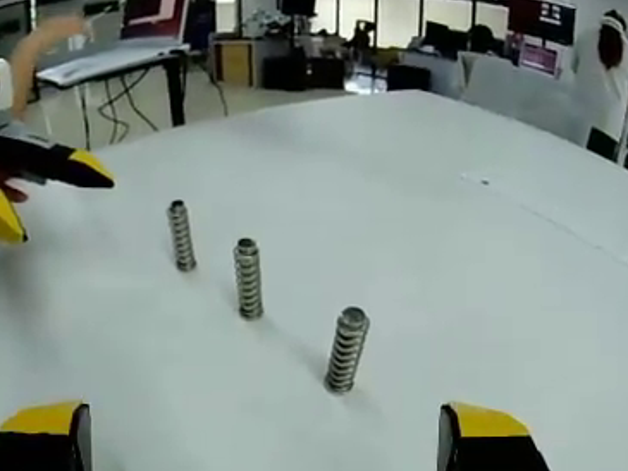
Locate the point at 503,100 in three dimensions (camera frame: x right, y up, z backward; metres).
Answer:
(0.663, 0.458, -1.072)

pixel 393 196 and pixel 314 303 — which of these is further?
pixel 393 196

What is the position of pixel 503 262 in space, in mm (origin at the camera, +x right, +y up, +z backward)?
(187, -23, -324)

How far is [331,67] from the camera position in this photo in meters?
4.586

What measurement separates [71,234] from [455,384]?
377mm

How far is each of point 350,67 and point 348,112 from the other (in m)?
4.607

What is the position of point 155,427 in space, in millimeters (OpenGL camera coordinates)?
(-83, -105, -165)

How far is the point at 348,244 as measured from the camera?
33.3 centimetres

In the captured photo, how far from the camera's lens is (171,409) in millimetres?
176

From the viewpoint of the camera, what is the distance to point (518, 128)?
890mm

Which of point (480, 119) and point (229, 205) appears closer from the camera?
point (229, 205)

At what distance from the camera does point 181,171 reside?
0.471m

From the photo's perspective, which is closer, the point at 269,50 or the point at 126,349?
the point at 126,349

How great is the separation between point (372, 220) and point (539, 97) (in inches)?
41.67

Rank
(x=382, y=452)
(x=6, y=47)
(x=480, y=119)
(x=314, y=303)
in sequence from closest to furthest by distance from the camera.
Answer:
(x=382, y=452) < (x=314, y=303) < (x=480, y=119) < (x=6, y=47)

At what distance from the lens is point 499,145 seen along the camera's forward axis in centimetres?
69.4

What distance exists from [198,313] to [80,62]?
730 mm

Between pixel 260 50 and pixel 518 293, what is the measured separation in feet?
16.445

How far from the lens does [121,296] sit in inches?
9.95

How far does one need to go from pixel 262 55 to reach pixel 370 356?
5.045 metres

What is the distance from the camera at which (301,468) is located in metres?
0.156

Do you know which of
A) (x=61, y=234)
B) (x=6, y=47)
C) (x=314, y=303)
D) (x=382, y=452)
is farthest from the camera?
(x=6, y=47)

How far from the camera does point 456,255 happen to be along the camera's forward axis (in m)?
0.329
